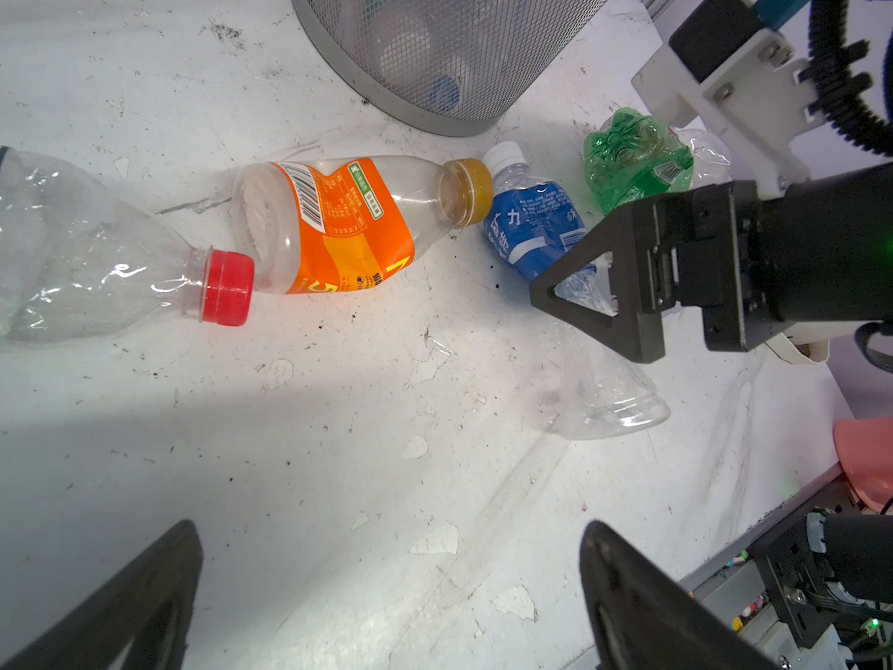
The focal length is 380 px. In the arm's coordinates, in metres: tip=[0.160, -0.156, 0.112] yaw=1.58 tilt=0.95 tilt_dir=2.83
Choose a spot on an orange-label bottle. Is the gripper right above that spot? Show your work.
Orange-label bottle: at (357, 245)
Spot straight below the gripper: (303, 529)
Error right in the picture ≈ 0.011 m
Error up in the picture ≈ 0.133 m
Picture right, in the arm's axes = (cos(yaw), sin(yaw)) = (cos(1.58), sin(1.58)) = (-0.009, 1.000)
Picture up, in the arm's axes = (-sin(yaw), cos(yaw)) = (-1.000, -0.009)
Move = error right · picture right + error up · picture up = 0.011 · (-0.009, 1.000) + 0.133 · (-1.000, -0.009) = (-0.133, 0.010) m
Target = tip + move = (0.160, -0.156) + (-0.133, 0.010) = (0.027, -0.146) m
Distance to move = √((-0.133)² + 0.010²) = 0.133 m
Lined up (within 0.02 m)? 0.133 ≥ 0.02, so no
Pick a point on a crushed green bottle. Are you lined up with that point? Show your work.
Crushed green bottle: at (636, 159)
Spot straight below the gripper: (303, 529)
Error right in the picture ≈ 0.248 m
Error up in the picture ≈ 0.263 m
Picture right, in the arm's axes = (cos(yaw), sin(yaw)) = (cos(1.58), sin(1.58)) = (-0.009, 1.000)
Picture up, in the arm's axes = (-sin(yaw), cos(yaw)) = (-1.000, -0.009)
Move = error right · picture right + error up · picture up = 0.248 · (-0.009, 1.000) + 0.263 · (-1.000, -0.009) = (-0.265, 0.246) m
Target = tip + move = (0.160, -0.156) + (-0.265, 0.246) = (-0.105, 0.090) m
Distance to move = √((-0.265)² + 0.246²) = 0.362 m
Lined up (within 0.02 m)? 0.362 ≥ 0.02, so no
